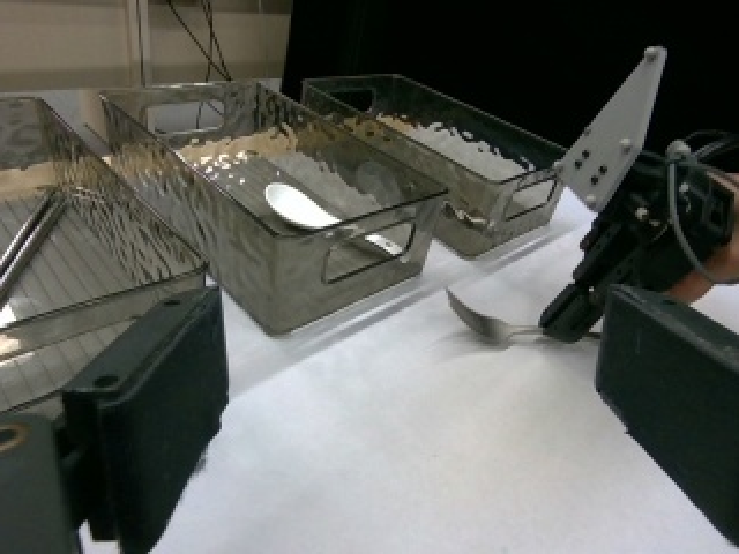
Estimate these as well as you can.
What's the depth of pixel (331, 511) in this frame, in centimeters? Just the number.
23.6

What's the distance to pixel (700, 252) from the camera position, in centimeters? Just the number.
28.2

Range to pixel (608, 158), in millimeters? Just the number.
283

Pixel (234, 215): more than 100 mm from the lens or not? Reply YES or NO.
YES

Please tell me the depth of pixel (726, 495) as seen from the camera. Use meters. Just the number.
0.071

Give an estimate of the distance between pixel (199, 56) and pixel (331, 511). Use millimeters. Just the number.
1782

